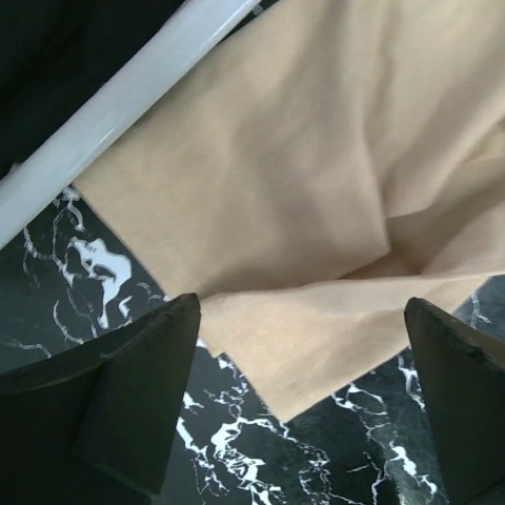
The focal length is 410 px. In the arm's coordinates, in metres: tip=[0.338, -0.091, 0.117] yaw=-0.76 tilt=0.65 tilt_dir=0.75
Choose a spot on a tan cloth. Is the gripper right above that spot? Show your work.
Tan cloth: pixel (341, 167)
Where the gripper would land: (298, 254)
Error right in the image ≈ 0.022 m
Error up in the image ≈ 0.051 m
Image right, in the arm's axes = (cos(yaw), sin(yaw)) = (cos(-0.76), sin(-0.76)) = (0.725, -0.689)
Image up, in the arm's axes = (-sin(yaw), cos(yaw)) = (0.689, 0.725)
Move = error right × image right + error up × image up = 0.022 × (0.725, -0.689) + 0.051 × (0.689, 0.725) = (0.051, 0.022) m
New position = tip + move = (0.338, -0.091) + (0.051, 0.022) = (0.389, -0.069) m
Length of the move = √(0.051² + 0.022²) = 0.056 m
Lined up (within 0.02 m)? 0.056 ≥ 0.02, so no
